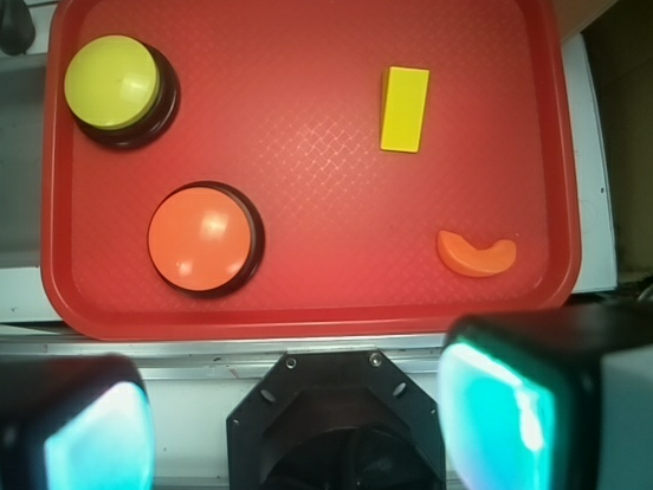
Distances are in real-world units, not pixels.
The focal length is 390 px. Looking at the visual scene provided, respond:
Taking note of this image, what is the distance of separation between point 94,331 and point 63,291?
37mm

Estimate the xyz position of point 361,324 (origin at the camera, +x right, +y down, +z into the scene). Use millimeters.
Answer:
(25, 57, 281)

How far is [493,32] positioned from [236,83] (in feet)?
0.702

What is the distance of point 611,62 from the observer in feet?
1.008

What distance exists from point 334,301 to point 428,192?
0.110 meters

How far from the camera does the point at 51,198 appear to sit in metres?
0.261

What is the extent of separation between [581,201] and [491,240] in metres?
0.084

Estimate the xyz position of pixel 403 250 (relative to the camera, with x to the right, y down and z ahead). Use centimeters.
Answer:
(5.8, 0.4, 29.8)

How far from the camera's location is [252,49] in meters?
0.296

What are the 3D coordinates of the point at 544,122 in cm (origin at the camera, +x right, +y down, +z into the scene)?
(17.4, -9.7, 31.0)

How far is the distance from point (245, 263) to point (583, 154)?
283 mm

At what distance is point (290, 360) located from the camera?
10.55 inches

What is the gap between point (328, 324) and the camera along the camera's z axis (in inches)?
10.99

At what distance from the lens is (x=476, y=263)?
294 mm

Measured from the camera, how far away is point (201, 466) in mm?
275

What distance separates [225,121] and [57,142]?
0.413 feet

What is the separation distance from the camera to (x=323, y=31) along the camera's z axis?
30.2cm

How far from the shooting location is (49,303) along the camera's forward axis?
0.278 metres
